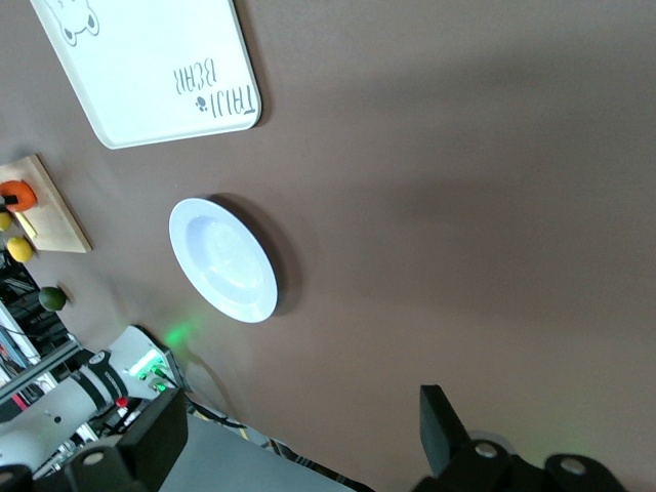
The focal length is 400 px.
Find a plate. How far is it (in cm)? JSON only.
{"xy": [223, 261], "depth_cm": 64.1}
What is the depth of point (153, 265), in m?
0.818
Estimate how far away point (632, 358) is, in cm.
36.6
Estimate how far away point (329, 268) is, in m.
0.531
